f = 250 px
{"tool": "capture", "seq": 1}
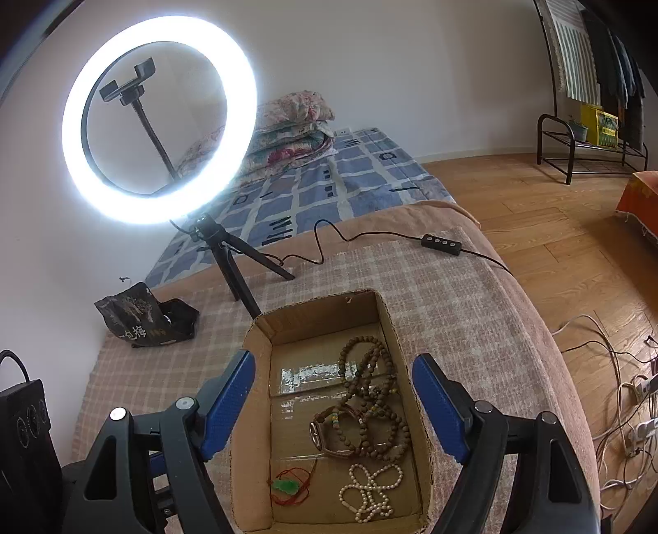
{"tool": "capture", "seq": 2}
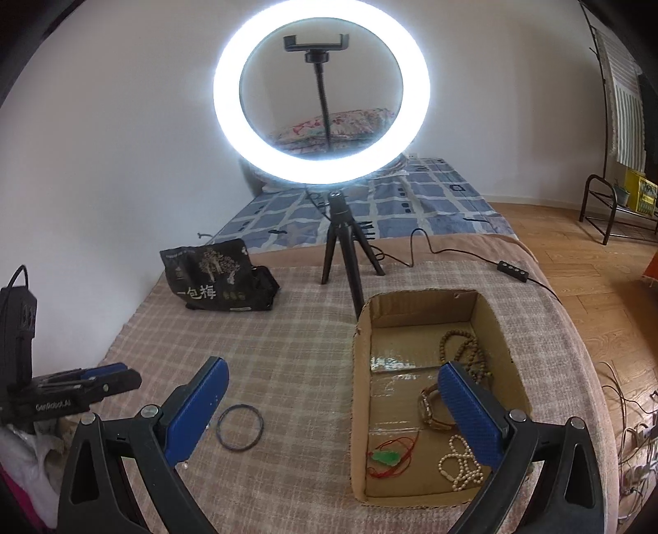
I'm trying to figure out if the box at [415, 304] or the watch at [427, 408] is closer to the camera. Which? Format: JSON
{"estimate": "watch"}
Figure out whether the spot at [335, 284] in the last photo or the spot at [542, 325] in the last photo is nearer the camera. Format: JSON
{"estimate": "spot at [542, 325] in the last photo"}
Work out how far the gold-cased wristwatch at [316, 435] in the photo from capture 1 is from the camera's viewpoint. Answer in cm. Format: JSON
{"estimate_cm": 22.3}
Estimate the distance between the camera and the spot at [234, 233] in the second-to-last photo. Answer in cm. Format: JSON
{"estimate_cm": 70.3}
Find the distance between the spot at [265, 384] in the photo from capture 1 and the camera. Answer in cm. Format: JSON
{"estimate_cm": 29.4}
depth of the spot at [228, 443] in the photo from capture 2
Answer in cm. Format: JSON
{"estimate_cm": 26.1}
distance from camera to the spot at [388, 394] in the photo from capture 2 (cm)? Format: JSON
{"estimate_cm": 28.4}
